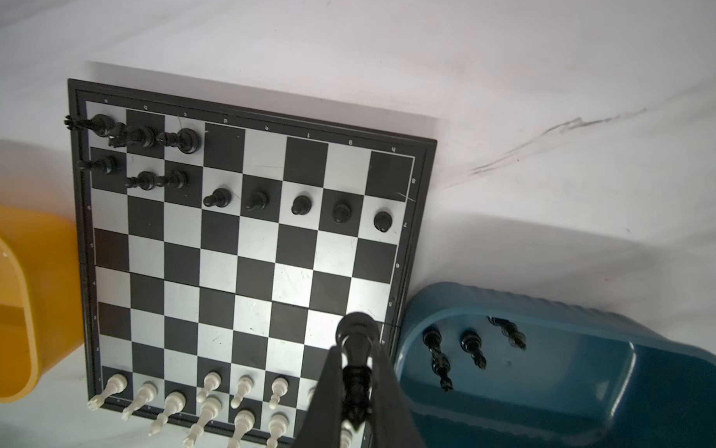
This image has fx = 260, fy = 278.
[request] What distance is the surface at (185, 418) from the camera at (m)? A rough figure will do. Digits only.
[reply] 0.29
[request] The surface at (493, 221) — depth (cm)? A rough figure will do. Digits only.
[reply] 24
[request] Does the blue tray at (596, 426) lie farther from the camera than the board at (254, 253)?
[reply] Yes
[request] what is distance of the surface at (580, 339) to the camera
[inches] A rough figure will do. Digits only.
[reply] 10
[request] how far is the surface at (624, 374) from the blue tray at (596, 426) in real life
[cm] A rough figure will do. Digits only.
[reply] 6
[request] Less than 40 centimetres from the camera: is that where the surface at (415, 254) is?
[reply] Yes
